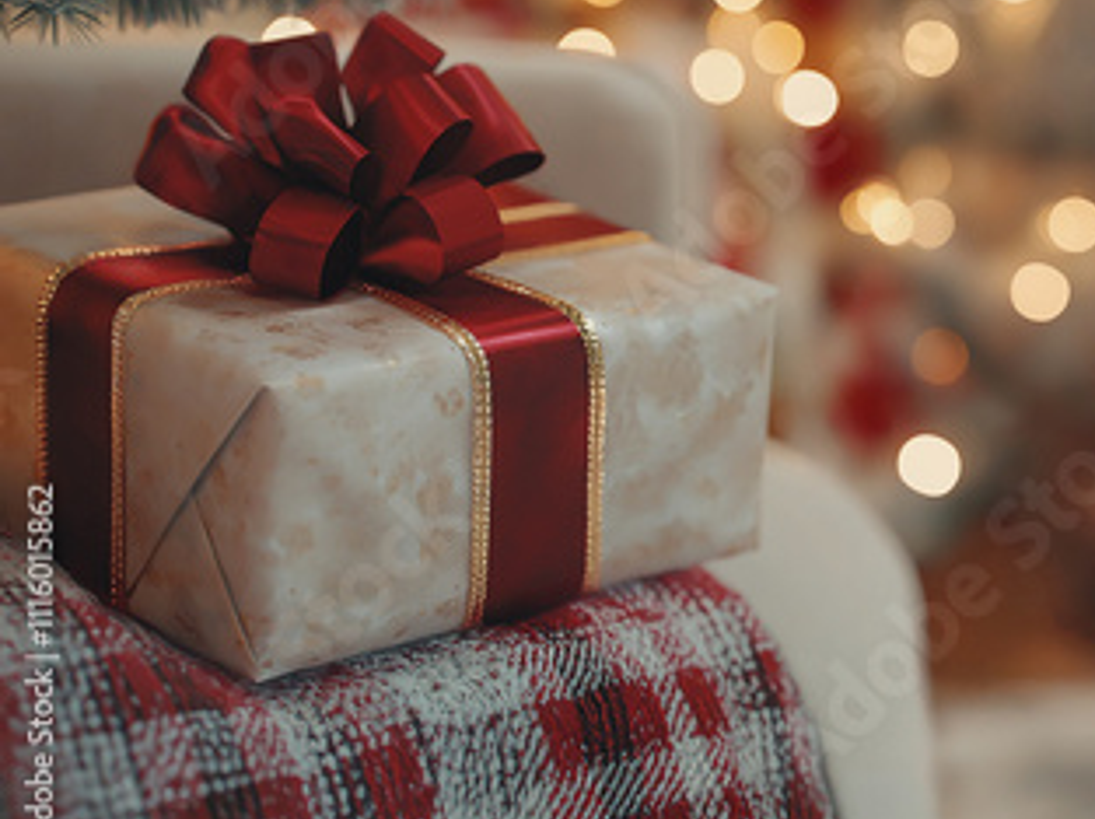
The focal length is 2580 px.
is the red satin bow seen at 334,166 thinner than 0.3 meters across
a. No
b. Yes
b. Yes
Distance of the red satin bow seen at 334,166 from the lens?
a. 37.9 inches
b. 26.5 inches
a. 37.9 inches
